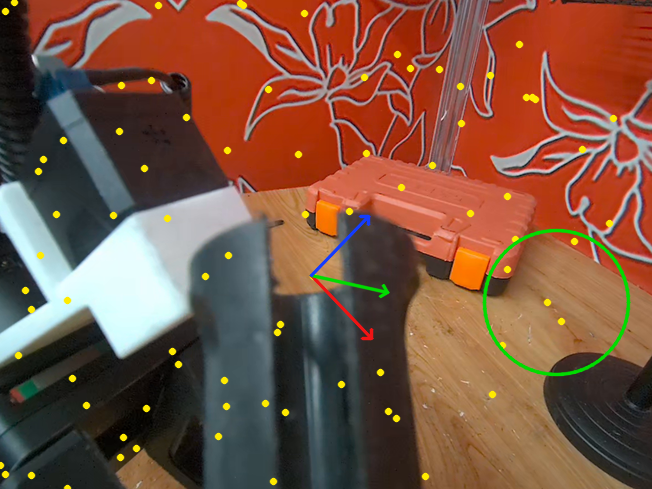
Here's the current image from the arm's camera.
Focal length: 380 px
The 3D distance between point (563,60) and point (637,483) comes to 51.8 cm.
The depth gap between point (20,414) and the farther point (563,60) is 45.0 cm.
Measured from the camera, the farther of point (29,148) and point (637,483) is point (637,483).
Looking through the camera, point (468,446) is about 26.7 cm away.
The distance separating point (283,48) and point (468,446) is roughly 56.4 cm.
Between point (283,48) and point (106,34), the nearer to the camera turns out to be point (106,34).
